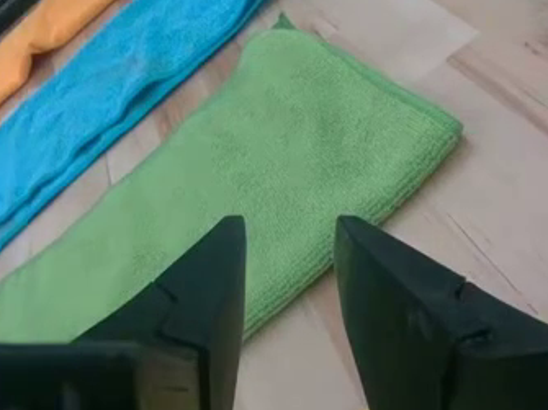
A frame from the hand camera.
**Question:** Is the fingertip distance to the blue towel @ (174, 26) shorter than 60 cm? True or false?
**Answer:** true

